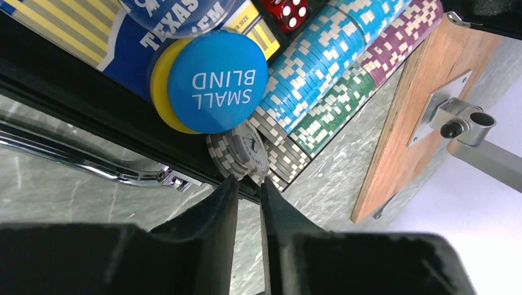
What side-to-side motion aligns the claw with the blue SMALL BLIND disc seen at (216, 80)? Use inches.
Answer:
0.5 in to the left
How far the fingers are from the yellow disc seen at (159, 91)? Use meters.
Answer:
0.066 m
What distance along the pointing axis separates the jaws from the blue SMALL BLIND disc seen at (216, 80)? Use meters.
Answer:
0.018 m
